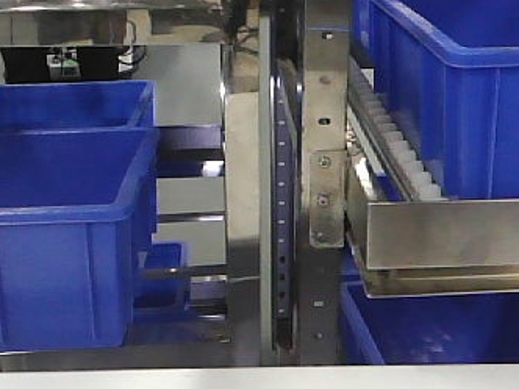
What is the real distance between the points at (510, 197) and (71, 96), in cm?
104.9
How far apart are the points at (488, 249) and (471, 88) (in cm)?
15.9
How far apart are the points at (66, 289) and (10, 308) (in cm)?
6.6
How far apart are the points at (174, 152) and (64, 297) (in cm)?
77.3
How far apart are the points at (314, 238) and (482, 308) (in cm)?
62.2
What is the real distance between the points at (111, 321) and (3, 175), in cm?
39.3
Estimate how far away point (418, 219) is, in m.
0.733
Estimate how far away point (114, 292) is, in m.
0.858
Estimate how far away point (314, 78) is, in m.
0.810
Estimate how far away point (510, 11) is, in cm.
114.5
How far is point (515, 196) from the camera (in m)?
0.748
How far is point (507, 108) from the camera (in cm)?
72.1
